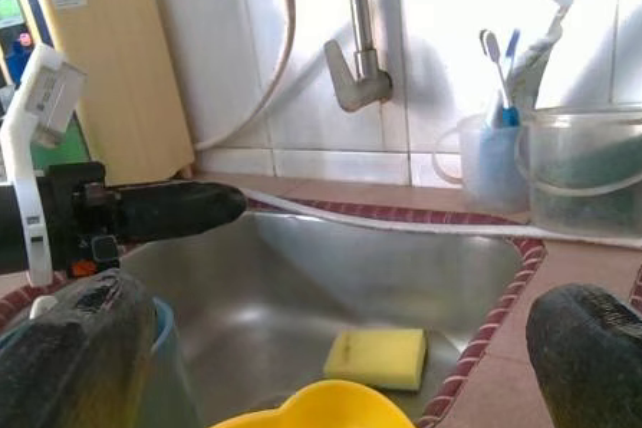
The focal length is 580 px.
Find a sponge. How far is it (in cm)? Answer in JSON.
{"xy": [384, 358], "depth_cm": 58.1}
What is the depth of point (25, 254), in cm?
28.3
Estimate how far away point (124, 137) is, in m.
0.680
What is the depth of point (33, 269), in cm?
28.0
